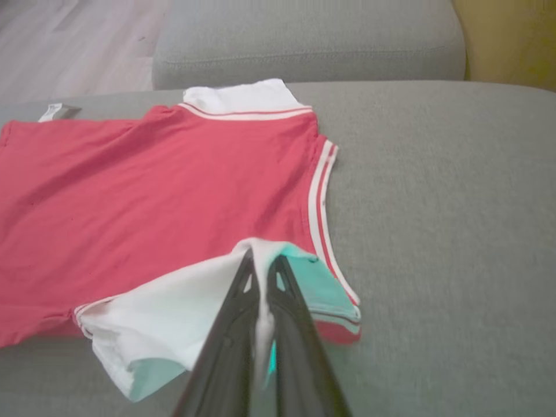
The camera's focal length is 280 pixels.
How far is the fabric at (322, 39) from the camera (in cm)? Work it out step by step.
Real size ~ 52.0 cm
Opposite edges: (157, 45), (462, 35)
Apparent size = sqrt((462 - 157)**2 + (45 - 35)**2) = 305 px
Distance = focal length * real size / apparent size = 280 * 52.0 / 305 = 47.7 cm
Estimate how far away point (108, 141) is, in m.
0.34
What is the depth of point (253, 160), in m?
0.29
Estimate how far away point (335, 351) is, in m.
0.21
